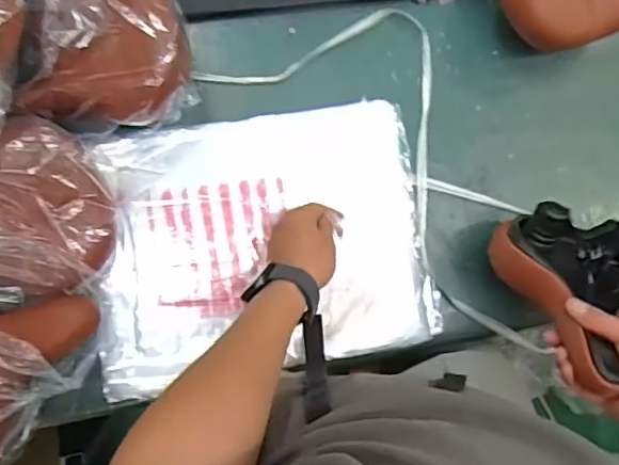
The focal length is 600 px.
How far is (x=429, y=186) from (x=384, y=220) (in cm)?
7.3

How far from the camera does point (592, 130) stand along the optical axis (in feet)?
2.642

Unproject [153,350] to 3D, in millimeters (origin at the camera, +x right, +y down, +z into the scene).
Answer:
(-184, 138, 705)

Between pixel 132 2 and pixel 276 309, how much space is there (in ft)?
1.116

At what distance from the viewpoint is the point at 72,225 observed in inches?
24.51

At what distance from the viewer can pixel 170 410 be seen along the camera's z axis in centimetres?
42.5

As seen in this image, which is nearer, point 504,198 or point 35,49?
point 35,49

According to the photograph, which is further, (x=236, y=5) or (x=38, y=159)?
(x=236, y=5)

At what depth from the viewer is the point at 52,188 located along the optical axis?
60.1 cm

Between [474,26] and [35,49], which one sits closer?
[35,49]

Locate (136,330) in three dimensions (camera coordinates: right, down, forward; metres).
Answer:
(-0.205, 0.115, 0.708)

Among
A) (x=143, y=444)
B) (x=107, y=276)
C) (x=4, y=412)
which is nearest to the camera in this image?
(x=143, y=444)

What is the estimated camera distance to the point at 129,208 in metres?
0.720

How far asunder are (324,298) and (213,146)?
229 millimetres

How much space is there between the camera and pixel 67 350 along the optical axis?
62.8cm

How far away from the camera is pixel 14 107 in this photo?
61.6 centimetres

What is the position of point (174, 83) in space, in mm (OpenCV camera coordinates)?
(-141, -156, 628)

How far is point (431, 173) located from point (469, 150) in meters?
0.062

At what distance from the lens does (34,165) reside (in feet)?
1.929

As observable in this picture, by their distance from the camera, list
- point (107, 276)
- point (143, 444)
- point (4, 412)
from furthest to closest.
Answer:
point (107, 276) → point (4, 412) → point (143, 444)

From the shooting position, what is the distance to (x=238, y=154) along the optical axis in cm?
73.8

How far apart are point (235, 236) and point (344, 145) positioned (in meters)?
0.179

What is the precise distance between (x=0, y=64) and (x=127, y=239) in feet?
0.802
